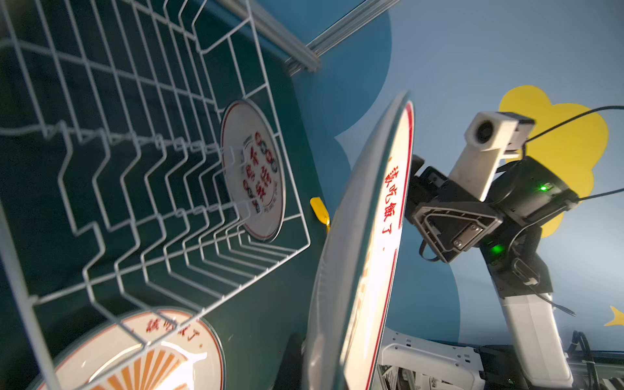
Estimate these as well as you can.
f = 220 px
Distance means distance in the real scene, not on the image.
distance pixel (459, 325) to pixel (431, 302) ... 0.099 m
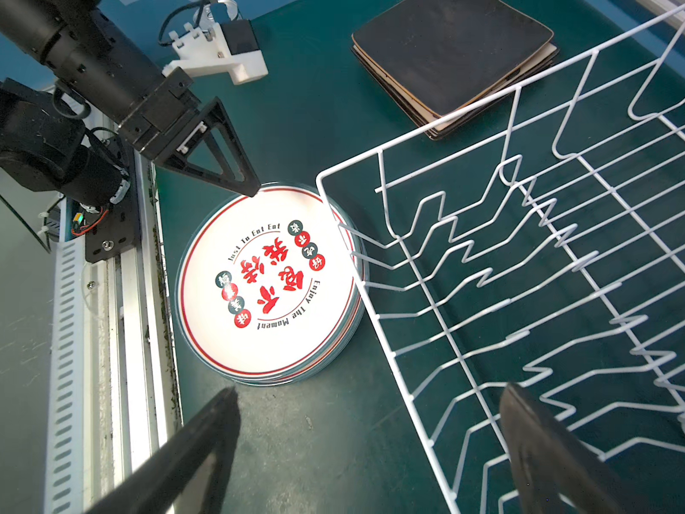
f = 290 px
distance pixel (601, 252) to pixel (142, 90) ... 0.441 m
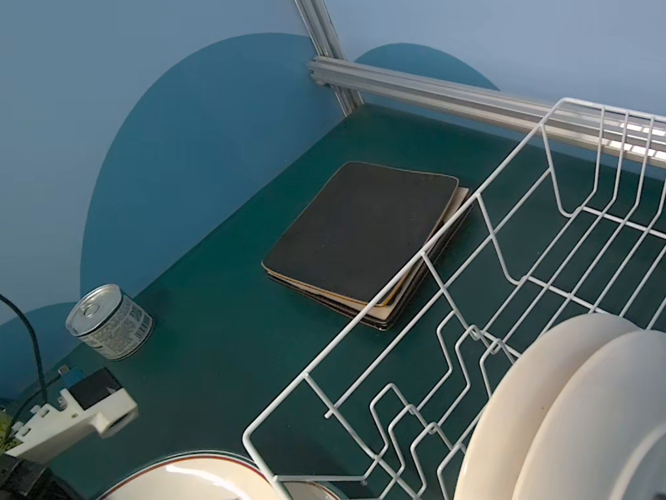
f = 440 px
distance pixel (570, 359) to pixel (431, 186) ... 0.379 m
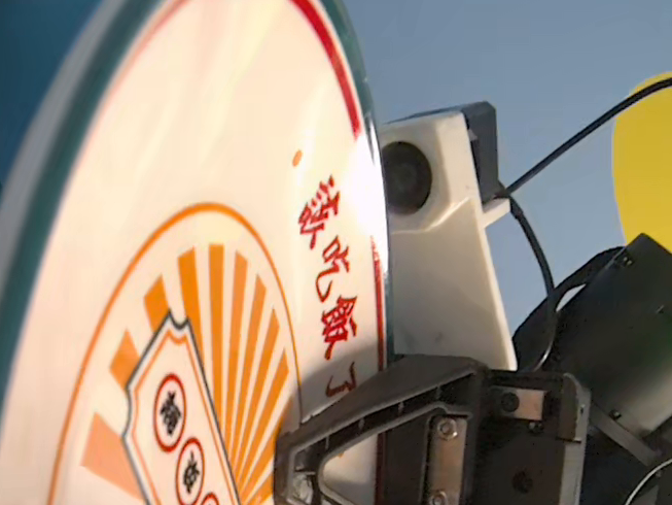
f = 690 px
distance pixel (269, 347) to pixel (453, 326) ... 0.098 m
